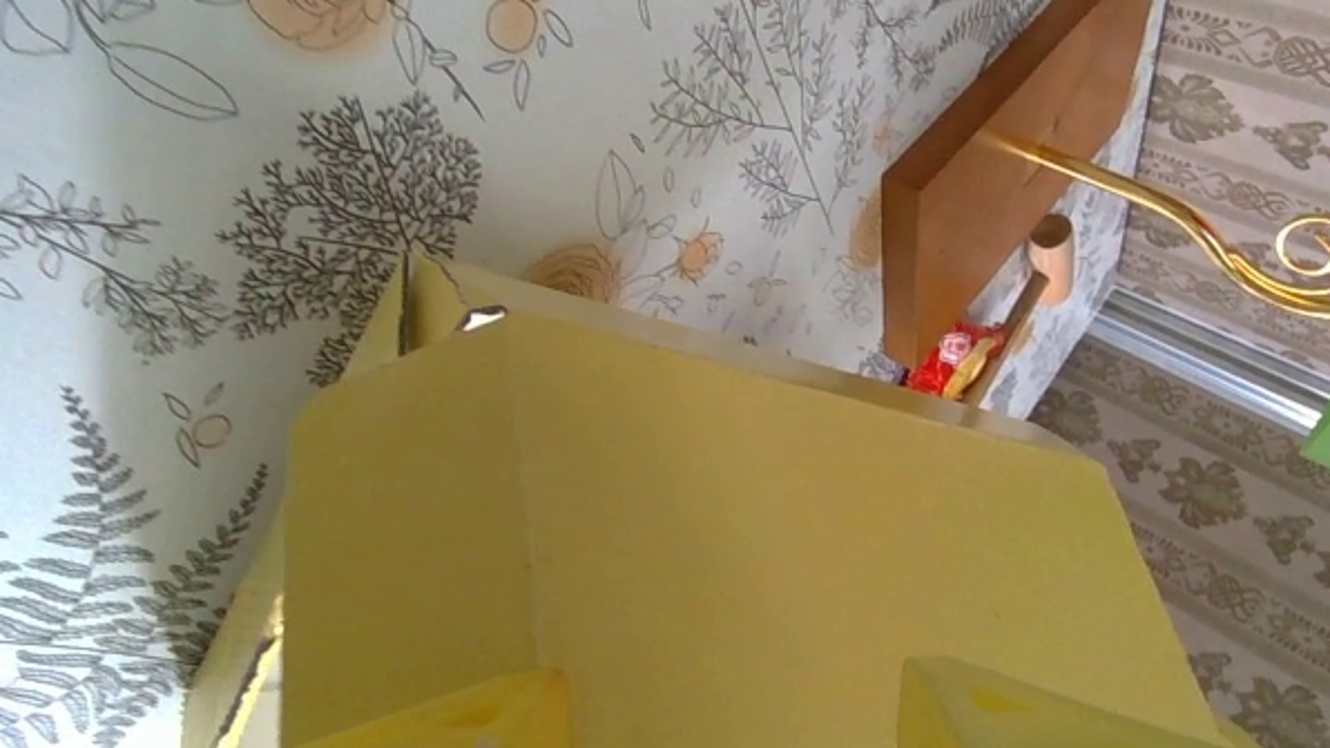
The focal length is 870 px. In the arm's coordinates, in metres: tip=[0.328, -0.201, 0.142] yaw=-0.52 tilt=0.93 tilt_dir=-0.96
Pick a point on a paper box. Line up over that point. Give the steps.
Paper box: pixel (735, 519)
Going straight down, the gripper lands at: (494, 517)
Offset right in the image ≈ 0.031 m
Offset up in the image ≈ -0.022 m
Image right, in the arm's axes = (cos(yaw), sin(yaw)) = (cos(-0.52), sin(-0.52)) = (0.868, -0.497)
Image up, in the arm's axes = (-sin(yaw), cos(yaw)) = (0.497, 0.868)
Move = offset right * image right + offset up * image up = 0.031 * (0.868, -0.497) + (-0.022) * (0.497, 0.868) = (0.016, -0.035) m
Goal = tip + move = (0.328, -0.201) + (0.016, -0.035) = (0.344, -0.236) m
Distance to move = sqrt(0.016^2 + (-0.035)^2) = 0.038 m
Lined up before moving (within 0.02 m)? 0.038 >= 0.02, so no
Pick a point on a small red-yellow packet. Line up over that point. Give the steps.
Small red-yellow packet: pixel (962, 351)
Going straight down, the gripper lands at: (494, 517)
Offset right in the image ≈ 0.307 m
Offset up in the image ≈ -0.233 m (measured in the arm's xy plane; from this camera angle, the point appears above the landing spot)
Image right, in the arm's axes = (cos(yaw), sin(yaw)) = (cos(-0.52), sin(-0.52)) = (0.868, -0.497)
Image up, in the arm's axes = (-sin(yaw), cos(yaw)) = (0.497, 0.868)
Move = offset right * image right + offset up * image up = 0.307 * (0.868, -0.497) + (-0.233) * (0.497, 0.868) = (0.151, -0.355) m
Goal = tip + move = (0.328, -0.201) + (0.151, -0.355) = (0.479, -0.556) m
Distance to move = sqrt(0.151^2 + (-0.355)^2) = 0.386 m
Lined up before moving (within 0.02 m)? 0.386 >= 0.02, so no
